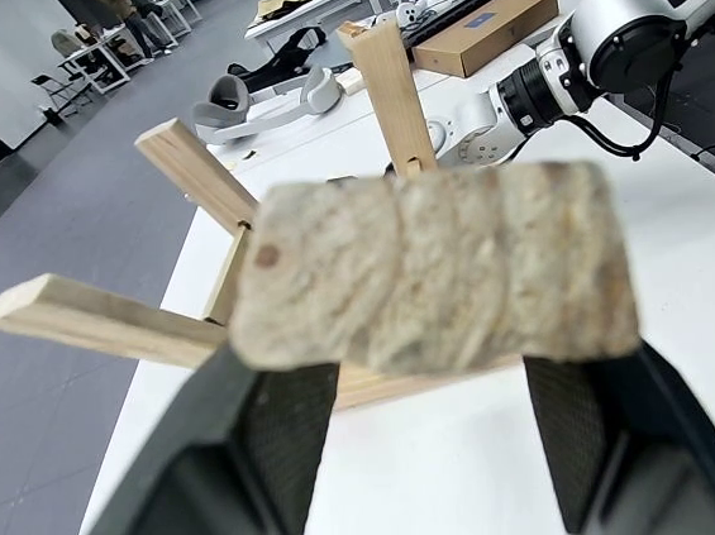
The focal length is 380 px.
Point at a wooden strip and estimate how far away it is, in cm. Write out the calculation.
Pixel: (167, 146)
Opposite edges: (184, 191), (216, 160)
Span in the image = √((216 - 184)² + (191 - 160)²) = 45 px
Real span ≈ 3.6 cm
Distance from the camera = focal length × real span / span in the image = 380 × 3.6 / 45 = 30.4 cm
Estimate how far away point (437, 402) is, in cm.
32.5
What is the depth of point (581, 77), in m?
0.306
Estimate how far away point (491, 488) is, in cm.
27.0
